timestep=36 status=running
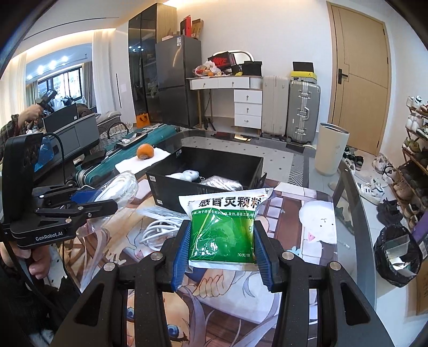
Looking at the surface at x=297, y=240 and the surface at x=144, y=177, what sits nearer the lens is the surface at x=297, y=240.
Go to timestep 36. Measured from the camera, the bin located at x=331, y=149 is 0.33 m away.
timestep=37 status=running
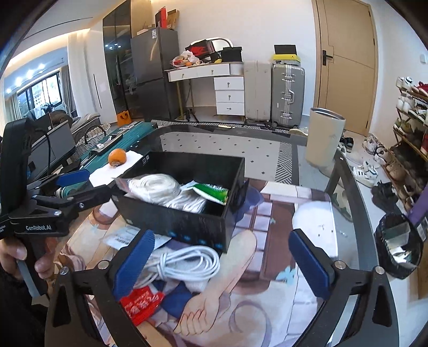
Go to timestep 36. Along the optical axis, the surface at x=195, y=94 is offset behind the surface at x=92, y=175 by 1.64 m.
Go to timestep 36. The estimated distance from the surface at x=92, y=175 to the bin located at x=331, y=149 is 0.74 m.
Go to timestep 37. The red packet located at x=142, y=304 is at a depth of 0.13 m.
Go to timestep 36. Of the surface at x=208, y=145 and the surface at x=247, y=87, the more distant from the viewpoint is the surface at x=247, y=87.
